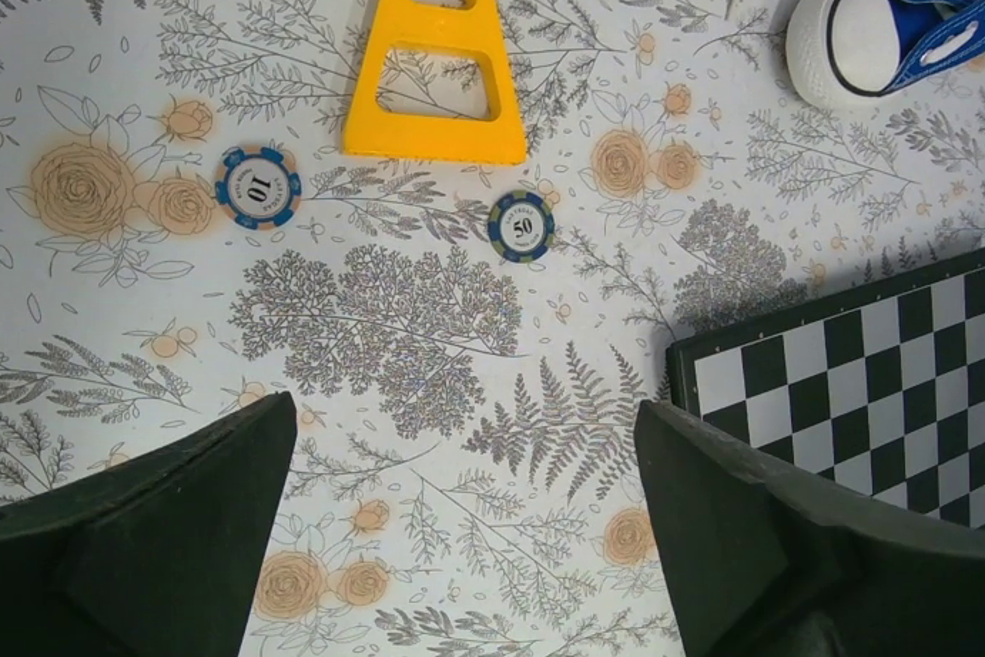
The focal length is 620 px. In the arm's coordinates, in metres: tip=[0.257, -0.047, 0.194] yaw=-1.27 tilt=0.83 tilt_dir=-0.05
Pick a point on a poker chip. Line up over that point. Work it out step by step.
Poker chip: pixel (257, 185)
Spot straight below the gripper: (341, 336)
Gap right in the picture ≈ -0.041 m
Gap up in the picture ≈ 0.074 m
Picture right, in the arm's axes = (cos(yaw), sin(yaw)) = (cos(-1.27), sin(-1.27)) = (0.296, -0.955)
Picture up, in the arm's axes = (-sin(yaw), cos(yaw)) = (0.955, 0.296)
Move = gap right × picture right + gap up × picture up = -0.041 × (0.296, -0.955) + 0.074 × (0.955, 0.296) = (0.059, 0.061) m
Target = tip + move = (0.257, -0.047) + (0.059, 0.061) = (0.316, 0.014) m
Distance to move = √(0.059² + 0.061²) = 0.085 m
Lined up before the move (within 0.02 m)? 0.085 ≥ 0.02, so no
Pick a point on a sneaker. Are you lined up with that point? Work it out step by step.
Sneaker: pixel (874, 39)
Spot straight below the gripper: (341, 336)
Gap right in the picture ≈ 0.311 m
Gap up in the picture ≈ 0.175 m
Picture right, in the arm's axes = (cos(yaw), sin(yaw)) = (cos(-1.27), sin(-1.27)) = (0.296, -0.955)
Picture up, in the arm's axes = (-sin(yaw), cos(yaw)) = (0.955, 0.296)
Move = gap right × picture right + gap up × picture up = 0.311 × (0.296, -0.955) + 0.175 × (0.955, 0.296) = (0.259, -0.245) m
Target = tip + move = (0.257, -0.047) + (0.259, -0.245) = (0.516, -0.292) m
Distance to move = √(0.259² + (-0.245)²) = 0.357 m
Lined up (within 0.02 m)? 0.357 ≥ 0.02, so no
